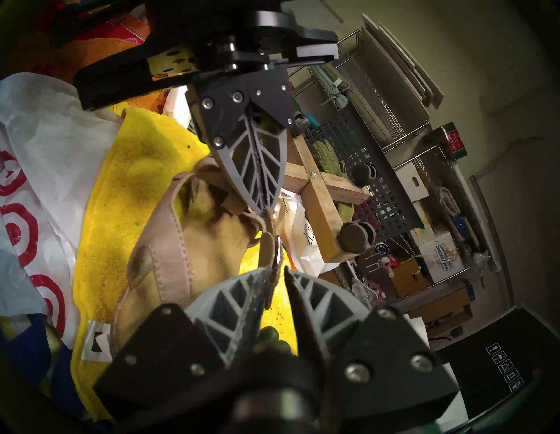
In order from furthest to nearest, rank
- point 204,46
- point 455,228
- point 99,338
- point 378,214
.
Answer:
point 455,228 > point 378,214 > point 99,338 > point 204,46

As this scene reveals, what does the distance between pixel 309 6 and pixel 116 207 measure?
11.877ft

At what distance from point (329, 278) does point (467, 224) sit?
4.592ft

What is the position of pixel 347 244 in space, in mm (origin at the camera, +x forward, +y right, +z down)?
(306, 102, 48)

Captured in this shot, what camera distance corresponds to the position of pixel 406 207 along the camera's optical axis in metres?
0.654

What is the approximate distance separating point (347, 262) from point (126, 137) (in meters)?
1.862

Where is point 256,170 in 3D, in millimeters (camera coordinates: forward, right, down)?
(130, -13, -26)

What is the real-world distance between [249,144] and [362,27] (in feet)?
8.770

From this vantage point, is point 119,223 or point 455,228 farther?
point 455,228

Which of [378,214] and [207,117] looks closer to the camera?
[207,117]

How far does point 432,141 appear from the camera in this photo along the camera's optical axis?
6.088 ft

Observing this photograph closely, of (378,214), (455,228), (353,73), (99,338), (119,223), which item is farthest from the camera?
(353,73)

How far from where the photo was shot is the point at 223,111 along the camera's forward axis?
0.099m

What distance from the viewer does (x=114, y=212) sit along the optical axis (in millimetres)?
145

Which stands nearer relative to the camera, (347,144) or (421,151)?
(347,144)

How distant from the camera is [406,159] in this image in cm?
210.7

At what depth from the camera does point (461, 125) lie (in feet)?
6.142

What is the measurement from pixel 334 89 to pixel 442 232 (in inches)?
68.66

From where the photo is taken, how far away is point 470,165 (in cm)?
188.4

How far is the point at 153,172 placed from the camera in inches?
6.92

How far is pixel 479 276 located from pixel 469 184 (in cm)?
97.9

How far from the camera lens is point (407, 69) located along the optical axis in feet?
5.571

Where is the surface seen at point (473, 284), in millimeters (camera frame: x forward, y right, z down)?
(2020, 2224, 830)
